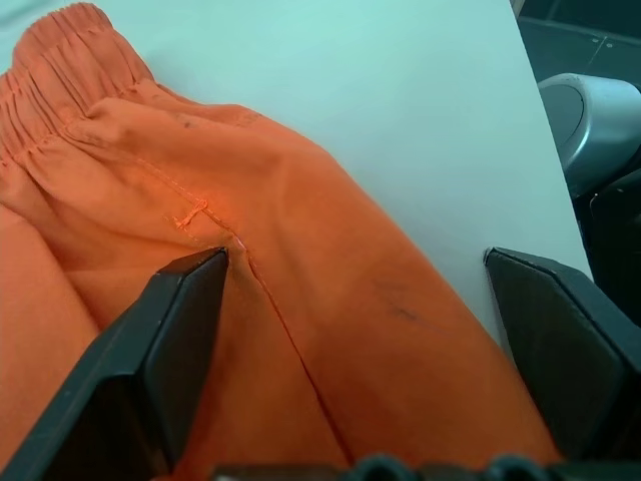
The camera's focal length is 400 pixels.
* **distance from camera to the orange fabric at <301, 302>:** 3.6 inches.
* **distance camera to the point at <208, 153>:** 4.2 inches.
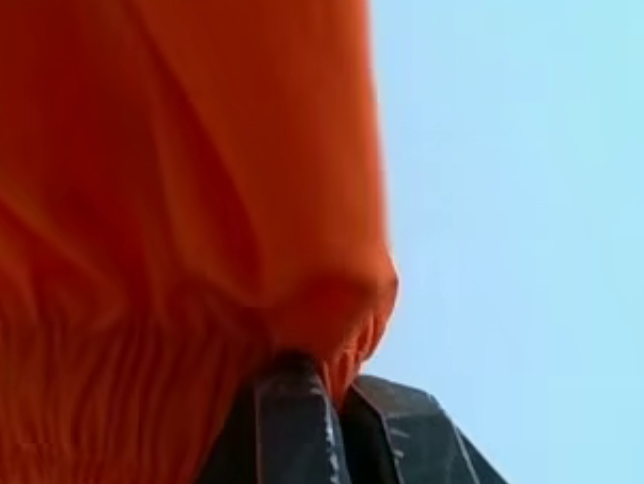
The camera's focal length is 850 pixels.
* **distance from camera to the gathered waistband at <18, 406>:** 4.3 inches.
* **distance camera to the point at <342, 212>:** 3.4 inches.
